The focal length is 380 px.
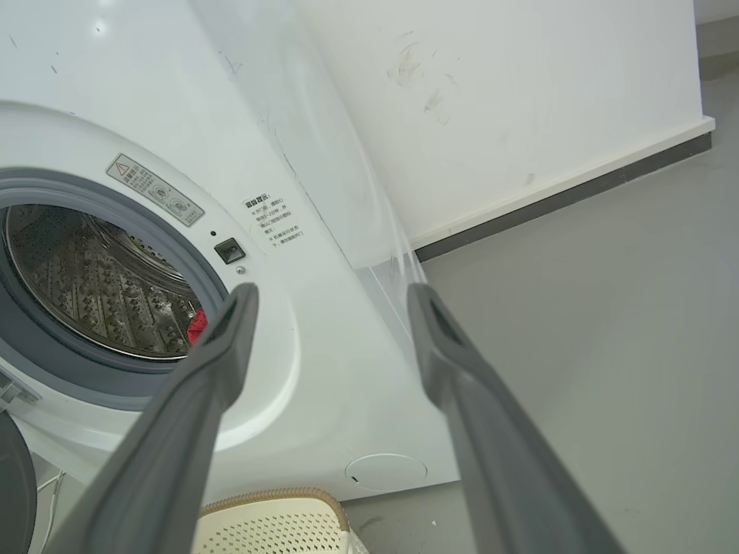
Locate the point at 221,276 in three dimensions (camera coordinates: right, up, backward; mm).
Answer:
(-148, 1, -362)

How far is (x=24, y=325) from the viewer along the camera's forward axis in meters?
0.447

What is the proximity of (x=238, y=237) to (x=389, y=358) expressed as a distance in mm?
198

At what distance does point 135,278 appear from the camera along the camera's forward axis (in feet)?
2.543

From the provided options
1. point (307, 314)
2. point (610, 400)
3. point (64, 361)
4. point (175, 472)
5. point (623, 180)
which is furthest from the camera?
point (623, 180)

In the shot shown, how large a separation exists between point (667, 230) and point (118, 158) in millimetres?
911

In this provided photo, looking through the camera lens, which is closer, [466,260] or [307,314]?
[307,314]

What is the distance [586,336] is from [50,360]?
0.828m

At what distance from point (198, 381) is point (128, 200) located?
0.312 metres

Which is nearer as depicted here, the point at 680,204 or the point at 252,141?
the point at 252,141

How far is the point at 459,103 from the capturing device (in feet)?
2.693

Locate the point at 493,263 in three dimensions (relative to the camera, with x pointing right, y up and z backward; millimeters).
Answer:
(288, 33, -922)

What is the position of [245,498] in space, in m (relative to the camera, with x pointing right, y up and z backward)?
(-0.180, -0.324, -0.531)

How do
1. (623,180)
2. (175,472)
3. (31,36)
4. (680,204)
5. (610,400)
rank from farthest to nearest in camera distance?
(623,180), (680,204), (610,400), (31,36), (175,472)

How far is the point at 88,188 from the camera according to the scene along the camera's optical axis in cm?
30.4

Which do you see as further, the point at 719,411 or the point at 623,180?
the point at 623,180

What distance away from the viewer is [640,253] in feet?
2.478

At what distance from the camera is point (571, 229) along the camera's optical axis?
34.95 inches

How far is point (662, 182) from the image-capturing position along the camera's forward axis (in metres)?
0.868

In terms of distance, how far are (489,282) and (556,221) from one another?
0.741 feet

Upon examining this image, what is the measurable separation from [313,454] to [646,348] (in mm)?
530

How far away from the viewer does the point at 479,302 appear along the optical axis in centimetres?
84.8

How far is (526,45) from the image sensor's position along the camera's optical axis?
756mm
